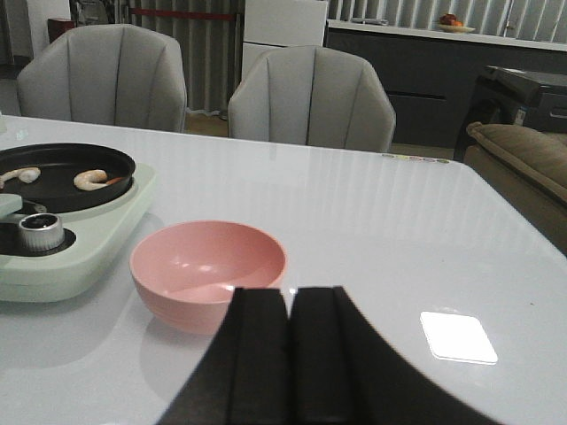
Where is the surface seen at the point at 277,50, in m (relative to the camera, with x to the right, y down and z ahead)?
(-0.009, -0.463, 1.329)

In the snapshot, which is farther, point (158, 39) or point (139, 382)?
point (158, 39)

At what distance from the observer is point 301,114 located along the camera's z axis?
1365 millimetres

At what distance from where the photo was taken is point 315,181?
74.2 cm

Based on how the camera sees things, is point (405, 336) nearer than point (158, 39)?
Yes

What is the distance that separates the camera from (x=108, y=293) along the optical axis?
417 millimetres

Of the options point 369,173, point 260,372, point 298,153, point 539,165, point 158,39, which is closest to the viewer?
point 260,372

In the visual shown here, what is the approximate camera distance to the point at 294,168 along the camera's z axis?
79.2 cm

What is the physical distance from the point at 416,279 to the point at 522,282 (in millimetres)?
125

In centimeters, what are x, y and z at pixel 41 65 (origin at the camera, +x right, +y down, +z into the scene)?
(-69.1, -39.6, 127.1)

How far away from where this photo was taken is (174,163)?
2.485 ft

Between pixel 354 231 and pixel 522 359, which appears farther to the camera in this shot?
pixel 354 231

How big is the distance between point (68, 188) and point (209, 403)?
480 mm

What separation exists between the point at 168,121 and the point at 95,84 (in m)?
0.286

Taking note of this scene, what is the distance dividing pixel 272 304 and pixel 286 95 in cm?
128.5

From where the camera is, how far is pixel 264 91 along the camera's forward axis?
130.7 cm

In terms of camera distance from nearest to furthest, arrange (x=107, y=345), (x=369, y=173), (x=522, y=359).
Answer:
(x=107, y=345) < (x=522, y=359) < (x=369, y=173)

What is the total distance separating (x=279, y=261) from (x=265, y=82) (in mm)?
984

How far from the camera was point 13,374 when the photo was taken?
0.323 metres

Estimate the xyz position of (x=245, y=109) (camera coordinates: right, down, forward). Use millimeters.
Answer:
(-101, -270, 1266)

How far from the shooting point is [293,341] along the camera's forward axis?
0.308 feet

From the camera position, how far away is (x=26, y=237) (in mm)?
358

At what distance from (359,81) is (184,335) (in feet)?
3.610
